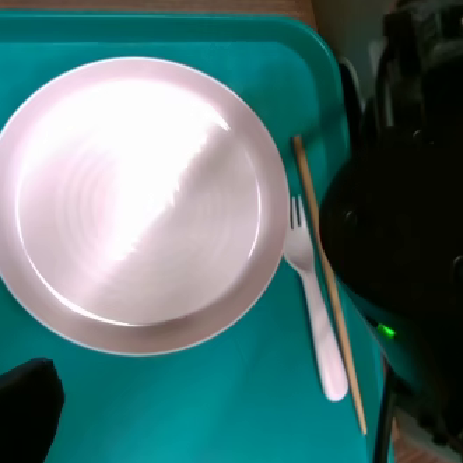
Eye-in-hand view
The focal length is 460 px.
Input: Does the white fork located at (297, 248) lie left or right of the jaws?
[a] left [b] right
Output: b
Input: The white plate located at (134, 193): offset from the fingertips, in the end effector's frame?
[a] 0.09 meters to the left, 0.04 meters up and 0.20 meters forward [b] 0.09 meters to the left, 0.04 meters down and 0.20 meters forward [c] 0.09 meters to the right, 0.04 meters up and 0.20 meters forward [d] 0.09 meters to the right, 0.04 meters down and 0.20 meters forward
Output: b
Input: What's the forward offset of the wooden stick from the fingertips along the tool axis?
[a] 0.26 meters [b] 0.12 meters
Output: a
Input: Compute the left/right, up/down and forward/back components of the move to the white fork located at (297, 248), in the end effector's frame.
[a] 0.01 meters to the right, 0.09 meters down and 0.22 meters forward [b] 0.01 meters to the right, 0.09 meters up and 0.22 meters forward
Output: a
